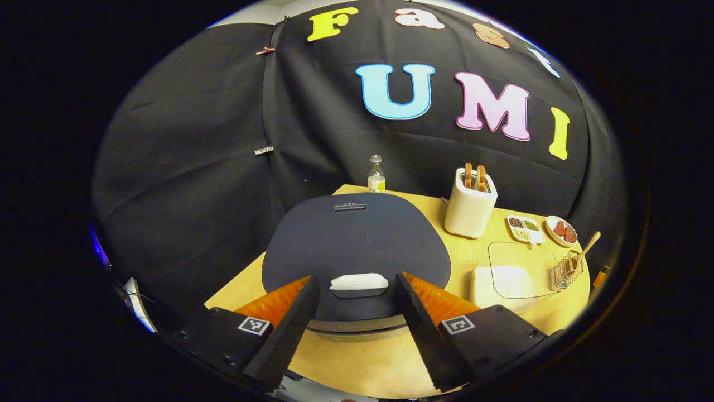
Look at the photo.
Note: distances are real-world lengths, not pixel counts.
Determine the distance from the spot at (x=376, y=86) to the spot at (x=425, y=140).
About 328 mm.
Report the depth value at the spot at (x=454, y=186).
About 449 mm.
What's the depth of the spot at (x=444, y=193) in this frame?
About 686 mm.
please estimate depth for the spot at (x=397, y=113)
About 615 mm.
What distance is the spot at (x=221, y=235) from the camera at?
About 603 mm.
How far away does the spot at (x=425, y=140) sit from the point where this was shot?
About 627 mm.
